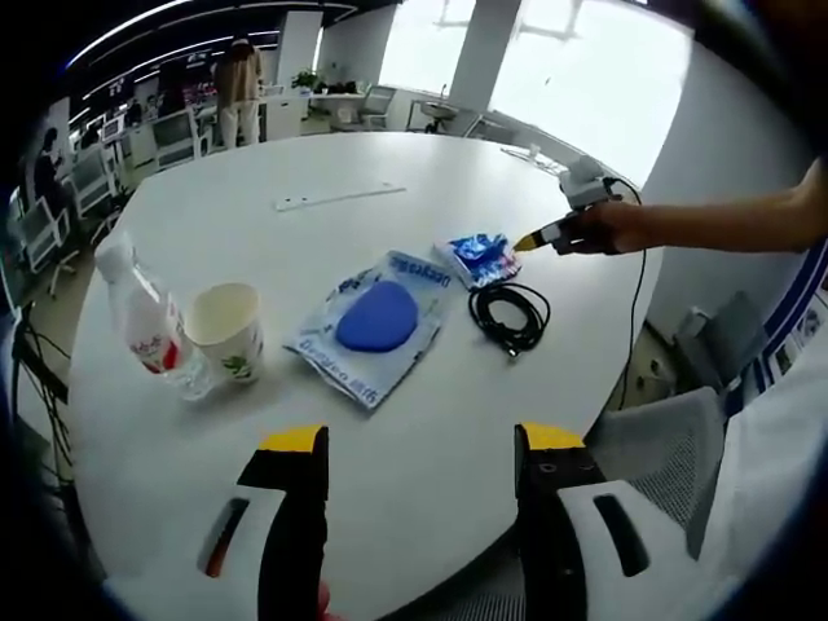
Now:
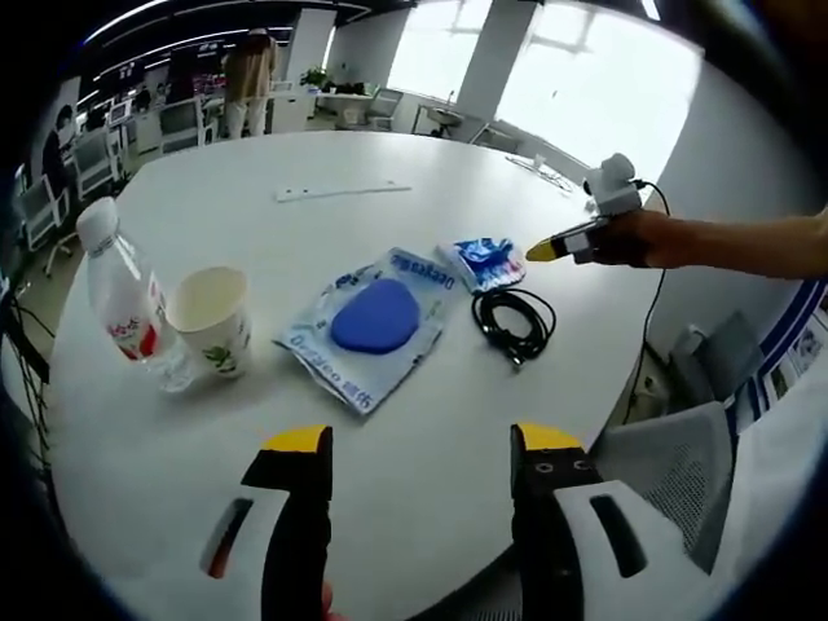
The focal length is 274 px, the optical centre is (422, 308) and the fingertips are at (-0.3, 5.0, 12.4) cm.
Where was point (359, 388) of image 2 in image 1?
[365, 385]
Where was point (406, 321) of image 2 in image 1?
[406, 320]
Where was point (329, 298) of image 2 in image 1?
[333, 303]
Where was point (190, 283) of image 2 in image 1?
[205, 300]
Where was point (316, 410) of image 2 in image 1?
[326, 408]
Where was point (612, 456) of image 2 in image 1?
[608, 442]
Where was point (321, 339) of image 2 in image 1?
[328, 342]
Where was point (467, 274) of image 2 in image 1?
[463, 272]
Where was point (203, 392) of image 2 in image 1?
[222, 398]
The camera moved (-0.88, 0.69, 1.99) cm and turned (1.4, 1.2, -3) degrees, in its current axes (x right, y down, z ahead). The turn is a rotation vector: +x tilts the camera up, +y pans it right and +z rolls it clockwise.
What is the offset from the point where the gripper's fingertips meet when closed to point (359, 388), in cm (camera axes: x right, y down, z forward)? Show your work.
Match in image 1: (365, 385)
Lens distortion: small
With the camera's turn undone = (365, 385) rotated by (-1.4, -1.2, 3) degrees = (354, 389)
Disparity in x = 354 - 359 = -5 px, too small to triangulate
Depth ≈ 22.2 cm
Right of the camera ≈ -5.3 cm
Down from the camera ≈ 6.8 cm
Offset = (right, down, depth) - fingertips = (-5.3, 6.8, 22.2) - (-0.3, 5.0, 12.4) = (-5.0, 1.8, 9.8) cm
Between the fingers? no
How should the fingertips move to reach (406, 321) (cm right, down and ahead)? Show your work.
Match in image 1: (406, 320)
Lens distortion: small
With the camera's turn undone = (406, 320) rotated by (-1.4, -1.2, 3) degrees = (399, 326)
Disparity in x = 399 - 406 = -7 px, too small to triangulate
Depth ≈ 28.6 cm
Right of the camera = (x - centre x) · depth / focal length = (406 - 422) · 28.6 / 274 = -1.7 cm
Down from the camera = (y - centre y) · depth / focal length = (321 - 308) · 28.6 / 274 = 1.4 cm
Offset = (right, down, depth) - fingertips = (-1.7, 1.4, 28.6) - (-0.3, 5.0, 12.4) = (-1.4, -3.6, 16.2) cm
Between the fingers? no
